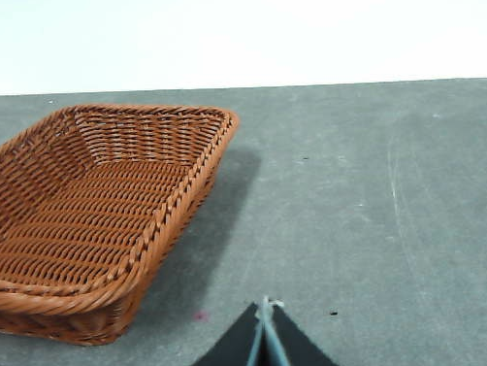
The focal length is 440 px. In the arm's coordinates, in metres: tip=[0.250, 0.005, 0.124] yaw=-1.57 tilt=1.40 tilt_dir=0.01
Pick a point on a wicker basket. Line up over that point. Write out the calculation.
Wicker basket: pixel (70, 215)
Spot straight below the gripper: below the image
Error right in the image ≈ -0.171 m
Error up in the image ≈ 0.226 m
Image right, in the arm's axes = (cos(yaw), sin(yaw)) = (cos(-1.57), sin(-1.57)) = (0.001, -1.000)
Image up, in the arm's axes = (-sin(yaw), cos(yaw)) = (1.000, 0.001)
Move = error right * image right + error up * image up = -0.171 * (0.001, -1.000) + 0.226 * (1.000, 0.001) = (0.226, 0.171) m
New position = tip + move = (0.250, 0.005) + (0.226, 0.171) = (0.476, 0.176) m
Distance to move = sqrt(0.226^2 + 0.171^2) = 0.283 m
Lined up before the move (within 0.02 m)? 0.283 >= 0.02, so no
